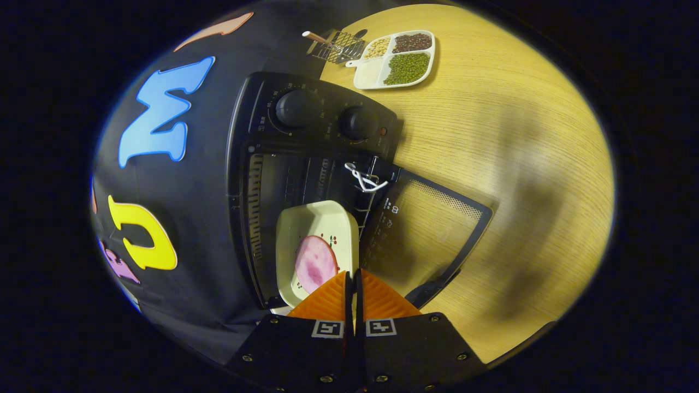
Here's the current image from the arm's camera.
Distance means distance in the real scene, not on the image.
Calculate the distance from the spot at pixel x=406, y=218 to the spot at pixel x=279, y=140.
14.4 centimetres
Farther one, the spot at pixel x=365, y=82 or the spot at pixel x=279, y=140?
the spot at pixel x=365, y=82
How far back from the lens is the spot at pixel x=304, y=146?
14.4 centimetres
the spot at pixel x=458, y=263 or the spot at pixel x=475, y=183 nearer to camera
the spot at pixel x=458, y=263
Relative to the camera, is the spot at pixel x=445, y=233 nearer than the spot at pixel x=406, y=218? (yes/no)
yes
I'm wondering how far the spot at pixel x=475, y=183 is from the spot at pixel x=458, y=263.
9.0 centimetres
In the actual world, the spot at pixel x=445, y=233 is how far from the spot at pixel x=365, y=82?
27.3 centimetres
